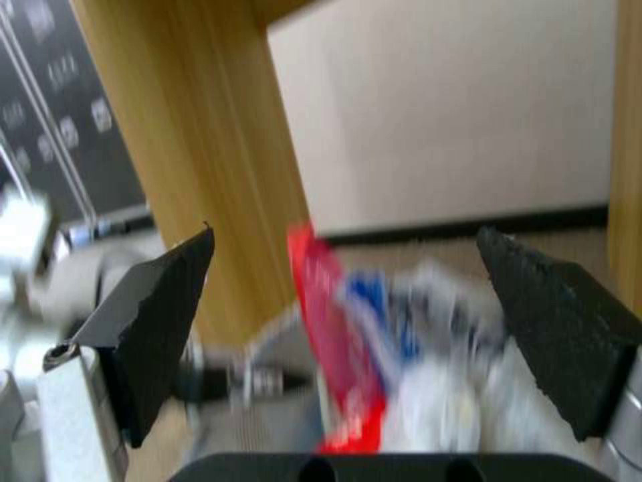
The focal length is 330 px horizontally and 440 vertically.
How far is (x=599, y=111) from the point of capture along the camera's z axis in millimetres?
723

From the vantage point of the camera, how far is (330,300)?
20.6 centimetres

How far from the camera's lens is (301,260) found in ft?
0.717

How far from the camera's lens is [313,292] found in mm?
209

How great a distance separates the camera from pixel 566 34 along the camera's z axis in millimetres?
699
